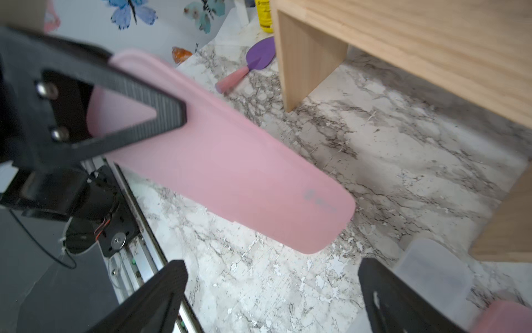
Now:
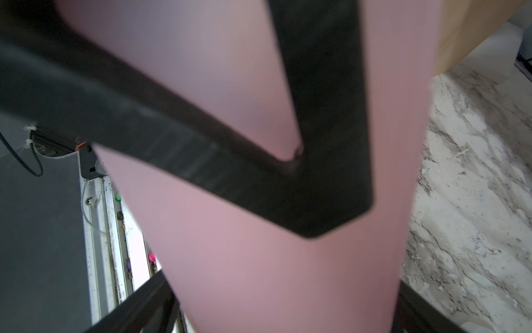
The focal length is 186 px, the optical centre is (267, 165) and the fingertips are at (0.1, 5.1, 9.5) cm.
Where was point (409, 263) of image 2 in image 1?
[356, 216]
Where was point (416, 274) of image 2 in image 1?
[363, 222]
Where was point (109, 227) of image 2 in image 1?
[132, 285]
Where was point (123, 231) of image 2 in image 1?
[143, 283]
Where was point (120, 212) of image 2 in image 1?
[138, 272]
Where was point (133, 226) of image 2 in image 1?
[147, 271]
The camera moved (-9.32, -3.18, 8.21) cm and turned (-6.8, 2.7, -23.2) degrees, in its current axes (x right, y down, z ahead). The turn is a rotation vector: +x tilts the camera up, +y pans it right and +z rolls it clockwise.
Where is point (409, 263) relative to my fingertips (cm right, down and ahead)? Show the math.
Match in image 1: (356, 216)
Lens distortion: small
With the camera's turn undone = (356, 216) rotated by (6.8, -2.7, 23.2) degrees = (321, 220)
Shift in x = 321 − 409 = -88 px
Pixels from centre = 321 − 267 = 54 px
Depth = (focal length × move right − pixels from centre × move ahead) ÷ shift = (186 × (-9.32) − 54 × 8.21) ÷ (-88) = (-1733.52 − 443.34) ÷ (-88) = -2176.86 ÷ (-88) = 24.7 cm
Right of the camera ≈ 18.9 cm
Down from the camera ≈ 12.2 cm
From the fingertips = (right, down, depth) − fingertips = (18.9, 12.2, 24.7) − (0.1, 5.1, 9.5) = (18.8, 7.1, 15.2) cm
Between the fingers? no
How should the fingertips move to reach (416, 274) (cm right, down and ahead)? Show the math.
Match in image 1: (363, 222)
Lens distortion: small
With the camera's turn undone = (363, 222) rotated by (6.8, -2.7, 23.2) degrees = (325, 228)
Shift in x = 325 − 416 = -91 px
Pixels from centre = 325 − 267 = 58 px
Depth = (focal length × move right − pixels from centre × move ahead) ÷ shift = (186 × (-9.32) − 58 × 8.21) ÷ (-91) = (-1733.52 − 476.18) ÷ (-91) = -2209.7 ÷ (-91) = 24.3 cm
Right of the camera ≈ 19.4 cm
Down from the camera ≈ 13.3 cm
From the fingertips = (right, down, depth) − fingertips = (19.4, 13.3, 24.3) − (0.1, 5.1, 9.5) = (19.3, 8.2, 14.8) cm
Between the fingers? no
